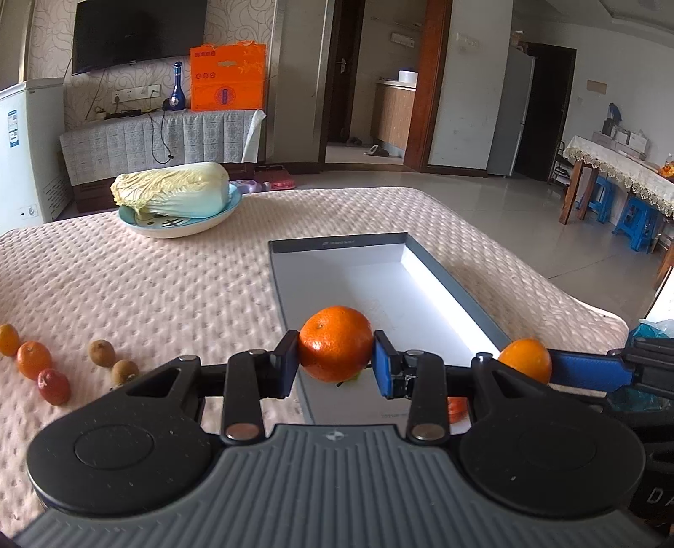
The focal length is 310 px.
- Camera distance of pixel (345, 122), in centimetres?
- 337.7 centimetres
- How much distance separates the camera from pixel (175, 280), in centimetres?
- 32.6 centimetres
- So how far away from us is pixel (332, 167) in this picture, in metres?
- 2.474 metres
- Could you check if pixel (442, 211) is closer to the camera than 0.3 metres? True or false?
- false
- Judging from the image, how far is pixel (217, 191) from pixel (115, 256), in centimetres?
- 17.5 centimetres
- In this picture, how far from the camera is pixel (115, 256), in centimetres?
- 34.9 centimetres
